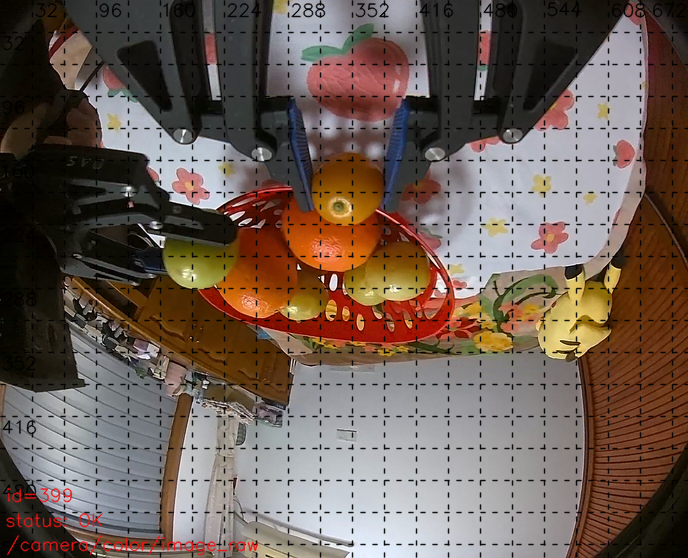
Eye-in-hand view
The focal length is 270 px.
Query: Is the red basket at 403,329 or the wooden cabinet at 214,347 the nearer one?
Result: the red basket
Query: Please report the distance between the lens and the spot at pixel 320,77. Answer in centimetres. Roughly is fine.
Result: 17 centimetres
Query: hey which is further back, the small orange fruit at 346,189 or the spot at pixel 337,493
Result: the spot at pixel 337,493
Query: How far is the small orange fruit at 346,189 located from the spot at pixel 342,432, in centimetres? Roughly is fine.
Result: 222 centimetres
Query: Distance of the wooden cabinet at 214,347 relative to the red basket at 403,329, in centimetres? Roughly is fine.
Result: 161 centimetres
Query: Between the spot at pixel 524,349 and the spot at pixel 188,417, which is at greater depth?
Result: the spot at pixel 188,417
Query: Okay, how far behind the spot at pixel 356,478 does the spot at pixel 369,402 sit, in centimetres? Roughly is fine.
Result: 39 centimetres
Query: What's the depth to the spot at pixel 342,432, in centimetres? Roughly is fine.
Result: 187 centimetres
